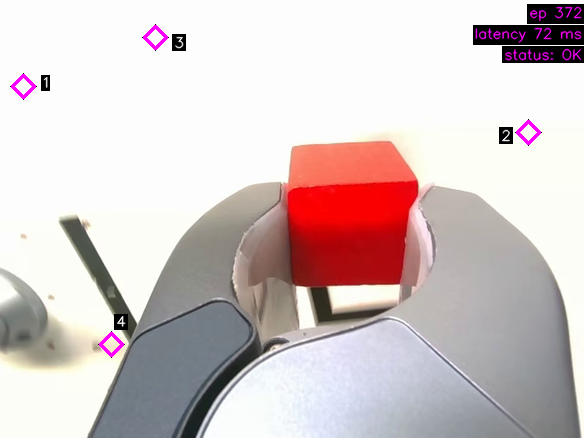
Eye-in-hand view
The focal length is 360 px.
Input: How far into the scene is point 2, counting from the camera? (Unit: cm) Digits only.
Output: 22.4
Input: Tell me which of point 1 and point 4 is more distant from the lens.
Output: point 4
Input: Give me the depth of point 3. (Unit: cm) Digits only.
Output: 22.0
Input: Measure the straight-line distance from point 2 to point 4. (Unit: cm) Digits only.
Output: 40.1
